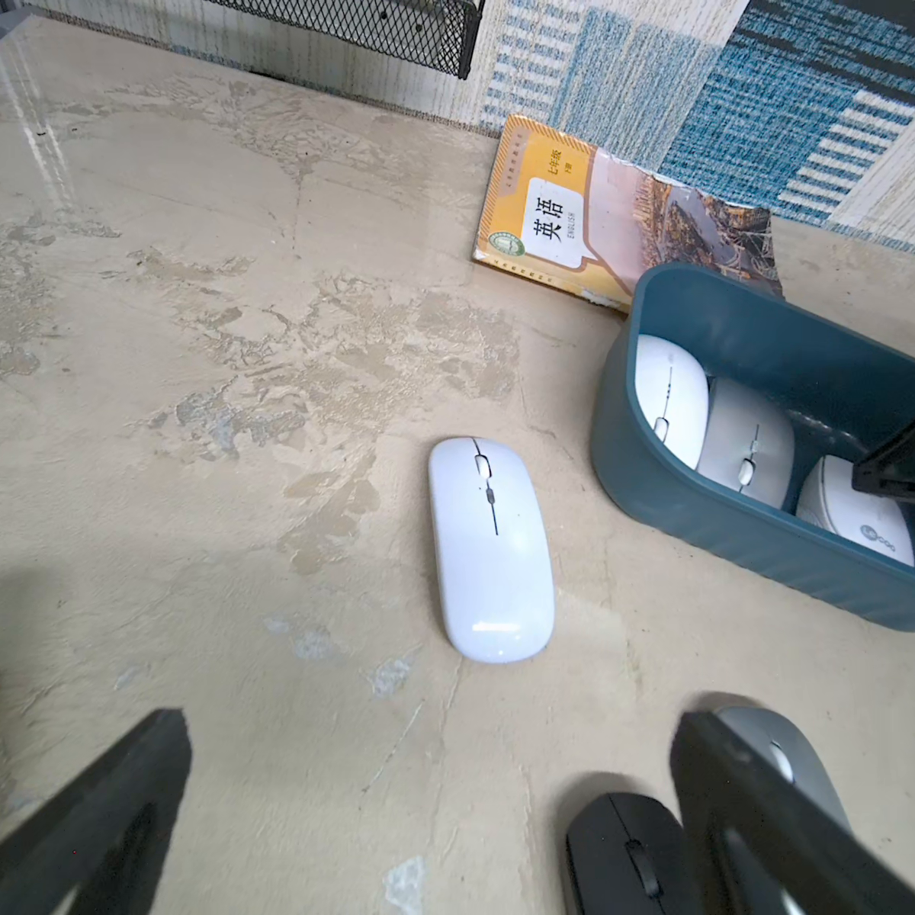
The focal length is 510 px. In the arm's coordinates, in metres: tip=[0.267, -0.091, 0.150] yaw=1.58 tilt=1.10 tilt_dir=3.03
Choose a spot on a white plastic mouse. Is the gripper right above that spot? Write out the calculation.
White plastic mouse: at (859, 516)
Going straight down, the gripper lands at: (357, 783)
Offset right in the picture ~ 0.259 m
Offset up in the picture ~ 0.118 m
Picture right, in the arm's axes = (cos(yaw), sin(yaw)) = (cos(1.58), sin(1.58)) = (-0.009, 1.000)
Picture up, in the arm's axes = (-sin(yaw), cos(yaw)) = (-1.000, -0.009)
Move = offset right * picture right + offset up * picture up = 0.259 * (-0.009, 1.000) + 0.118 * (-1.000, -0.009) = (-0.120, 0.258) m
New position = tip + move = (0.267, -0.091) + (-0.120, 0.258) = (0.147, 0.167) m
Length of the move = sqrt((-0.120)**2 + 0.258**2) = 0.285 m
Lined up (within 0.02 m)? 0.285 >= 0.02, so no
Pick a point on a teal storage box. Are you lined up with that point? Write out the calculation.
Teal storage box: at (849, 389)
Going straight down, the gripper lands at: (357, 783)
Offset right in the picture ~ 0.304 m
Offset up in the picture ~ 0.211 m
Picture right, in the arm's axes = (cos(yaw), sin(yaw)) = (cos(1.58), sin(1.58)) = (-0.009, 1.000)
Picture up, in the arm's axes = (-sin(yaw), cos(yaw)) = (-1.000, -0.009)
Move = offset right * picture right + offset up * picture up = 0.304 * (-0.009, 1.000) + 0.211 * (-1.000, -0.009) = (-0.214, 0.302) m
New position = tip + move = (0.267, -0.091) + (-0.214, 0.302) = (0.053, 0.211) m
Length of the move = sqrt((-0.214)**2 + 0.302**2) = 0.370 m
Lined up (within 0.02 m)? 0.370 >= 0.02, so no
